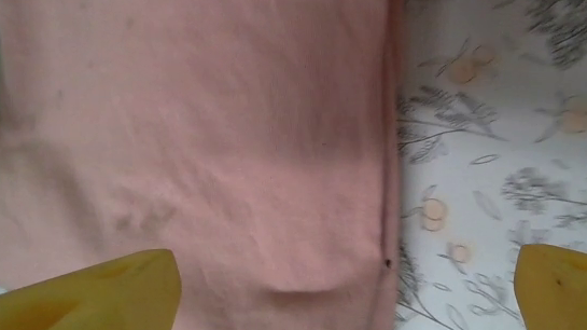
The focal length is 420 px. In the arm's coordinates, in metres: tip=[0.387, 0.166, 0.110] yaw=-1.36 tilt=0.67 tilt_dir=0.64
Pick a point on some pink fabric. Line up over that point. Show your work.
Pink fabric: at (199, 47)
Going straight down, the gripper lands at: (413, 222)
Gap right in the picture ≈ -0.080 m
Gap up in the picture ≈ 0.073 m
Picture right, in the arm's axes = (cos(yaw), sin(yaw)) = (cos(-1.36), sin(-1.36)) = (0.209, -0.978)
Picture up, in the arm's axes = (-sin(yaw), cos(yaw)) = (0.978, 0.209)
Move = gap right · picture right + gap up · picture up = -0.080 · (0.209, -0.978) + 0.073 · (0.978, 0.209) = (0.055, 0.093) m
New position = tip + move = (0.387, 0.166) + (0.055, 0.093) = (0.442, 0.259) m
Length of the move = √(0.055² + 0.093²) = 0.108 m
Lined up before the move (within 0.02 m)? 0.108 ≥ 0.02, so no
